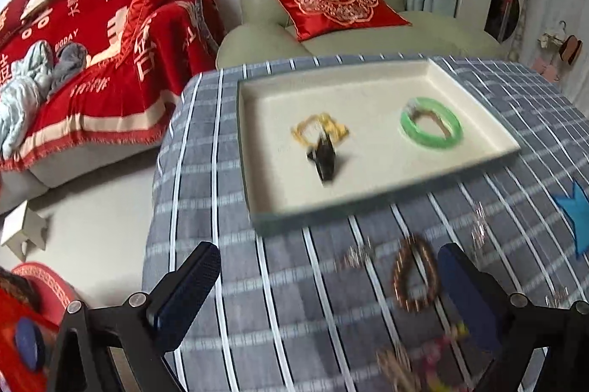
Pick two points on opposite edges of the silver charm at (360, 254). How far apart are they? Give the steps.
Actual span ≈ 3.3 cm
Edge pixels: (336, 267), (374, 247)
Span in the image = √((374 - 336)² + (267 - 247)²) = 43 px
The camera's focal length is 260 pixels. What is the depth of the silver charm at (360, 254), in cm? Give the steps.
Distance from the camera = focal length · actual span / span in the image = 260 · 3.3 / 43 = 20.0 cm
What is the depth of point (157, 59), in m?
0.613
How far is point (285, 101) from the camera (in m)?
0.328
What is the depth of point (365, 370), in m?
0.135
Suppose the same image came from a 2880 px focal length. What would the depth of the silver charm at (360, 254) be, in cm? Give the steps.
Distance from the camera = focal length · actual span / span in the image = 2880 · 3.3 / 43 = 221.0 cm
